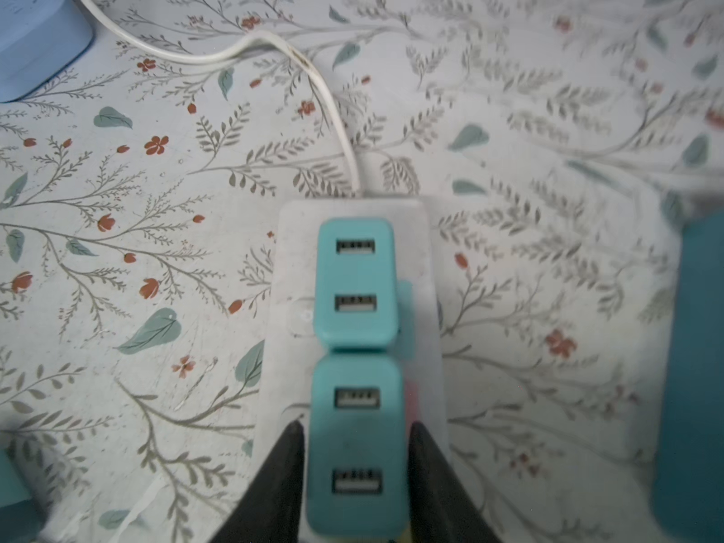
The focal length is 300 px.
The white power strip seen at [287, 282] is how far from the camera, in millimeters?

146

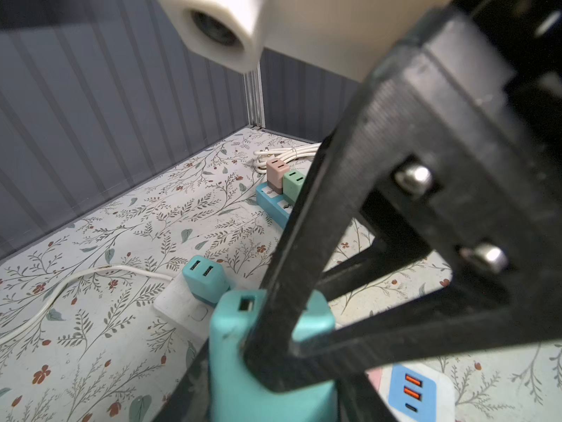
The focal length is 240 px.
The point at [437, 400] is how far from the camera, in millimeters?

221

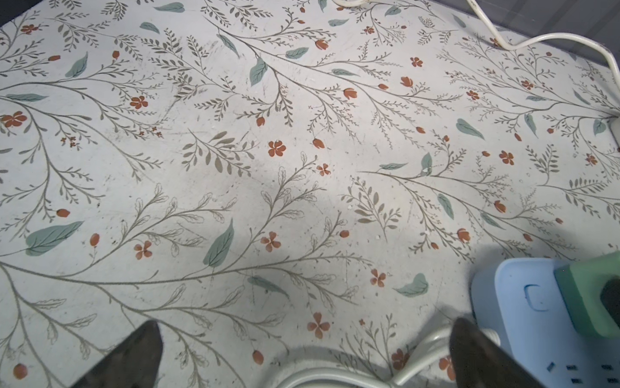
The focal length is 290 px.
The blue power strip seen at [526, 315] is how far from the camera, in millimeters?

199

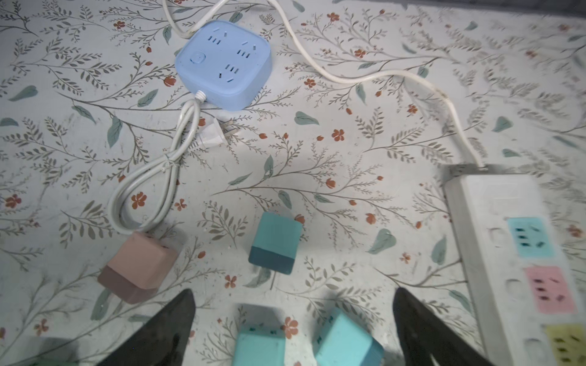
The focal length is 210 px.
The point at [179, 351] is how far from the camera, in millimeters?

83

